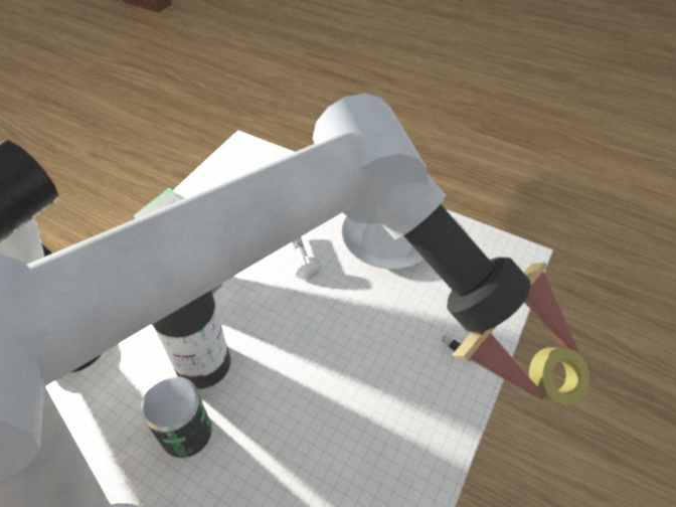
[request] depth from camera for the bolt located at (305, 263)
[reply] Approximately 0.883m.
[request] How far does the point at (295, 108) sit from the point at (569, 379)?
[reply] Approximately 2.402m.
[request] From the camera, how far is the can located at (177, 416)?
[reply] Approximately 0.644m.
